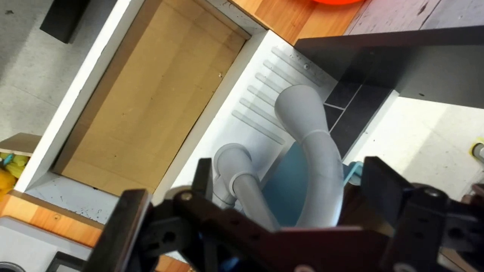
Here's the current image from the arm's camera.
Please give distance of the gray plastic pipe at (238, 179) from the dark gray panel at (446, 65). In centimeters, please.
21.1
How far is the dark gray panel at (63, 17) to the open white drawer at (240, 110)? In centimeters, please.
67.0
